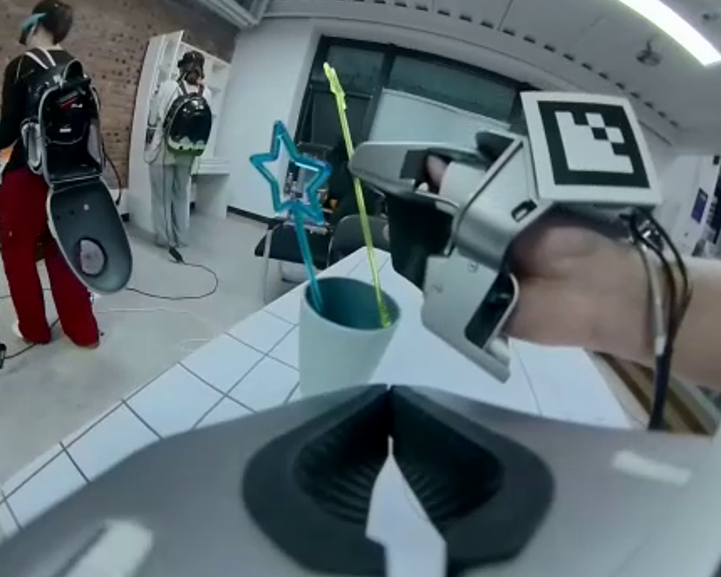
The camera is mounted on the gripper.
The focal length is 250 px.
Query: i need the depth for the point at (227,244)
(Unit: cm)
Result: 237 cm
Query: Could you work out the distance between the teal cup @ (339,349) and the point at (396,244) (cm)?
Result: 9 cm
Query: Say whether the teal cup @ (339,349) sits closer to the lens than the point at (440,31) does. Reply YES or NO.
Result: YES
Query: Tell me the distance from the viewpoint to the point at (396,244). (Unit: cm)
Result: 19 cm
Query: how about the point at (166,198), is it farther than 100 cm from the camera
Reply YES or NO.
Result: YES
